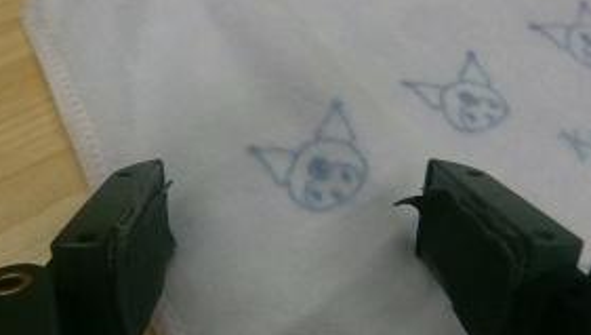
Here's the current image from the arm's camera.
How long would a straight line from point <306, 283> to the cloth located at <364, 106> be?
Around 5.5 centimetres.

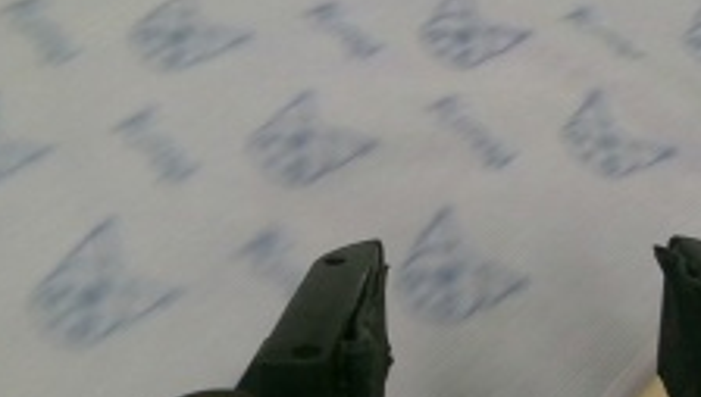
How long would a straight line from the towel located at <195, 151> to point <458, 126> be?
Around 6.8 centimetres.

